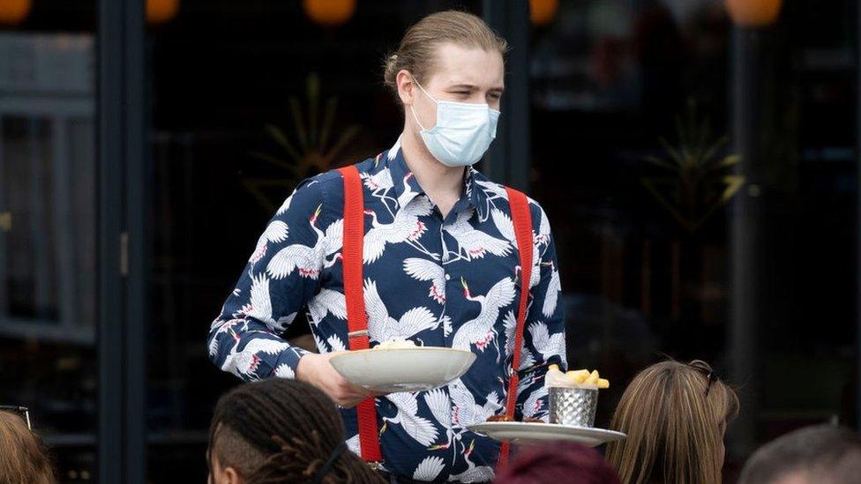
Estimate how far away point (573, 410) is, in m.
6.059
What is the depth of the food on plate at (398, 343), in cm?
578.1
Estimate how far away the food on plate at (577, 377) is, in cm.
612.1
